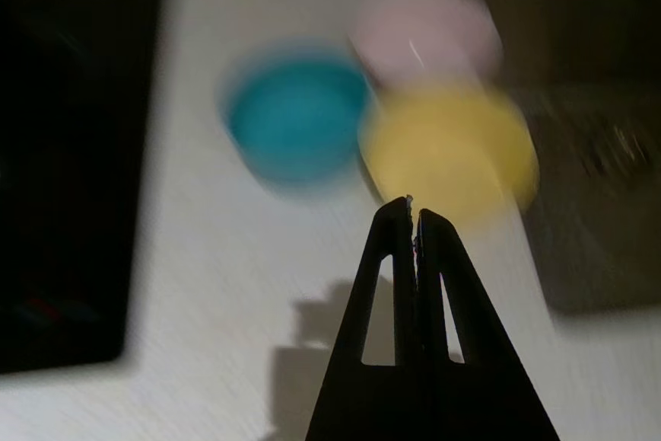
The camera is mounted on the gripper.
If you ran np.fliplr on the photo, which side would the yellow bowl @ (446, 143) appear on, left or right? left
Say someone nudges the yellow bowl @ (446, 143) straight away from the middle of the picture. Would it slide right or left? right
